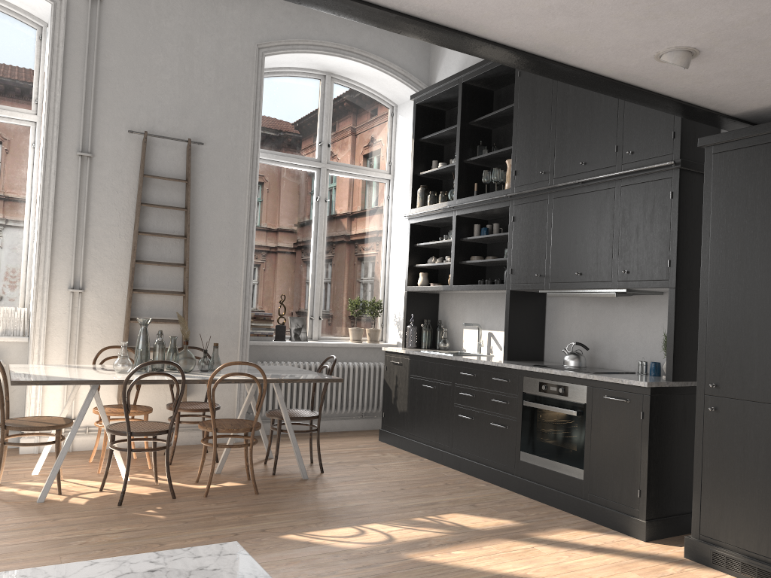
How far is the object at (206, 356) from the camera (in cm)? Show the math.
Edges: (209, 337), (206, 371)
True span: about 26.5 cm
Span in pixels = sqrt((209 - 206)^2 + (371 - 337)^2) = 34 px
Focal length: about 670 px
Depth = focal length * true span / span in pixels = 670 * 26.5 / 34 = 522.2 cm
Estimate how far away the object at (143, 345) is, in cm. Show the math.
Edges: (142, 318), (138, 365)
True span: about 35.6 cm
Span in pixels = sqrt((142 - 138)^2 + (365 - 318)^2) = 47 px
Depth = focal length * true span / span in pixels = 670 * 35.6 / 47 = 507.5 cm
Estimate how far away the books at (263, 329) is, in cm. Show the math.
Edges: (250, 328), (273, 329)
True span: about 23.1 cm
Span in pixels = sqrt((273 - 250)^2 + (329 - 328)^2) = 23 px
Depth = focal length * true span / span in pixels = 670 * 23.1 / 23 = 672.9 cm
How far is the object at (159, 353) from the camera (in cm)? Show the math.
Edges: (160, 330), (158, 371)
True span: about 30.8 cm
Span in pixels = sqrt((160 - 158)^2 + (371 - 330)^2) = 41 px
Depth = focal length * true span / span in pixels = 670 * 30.8 / 41 = 503.3 cm
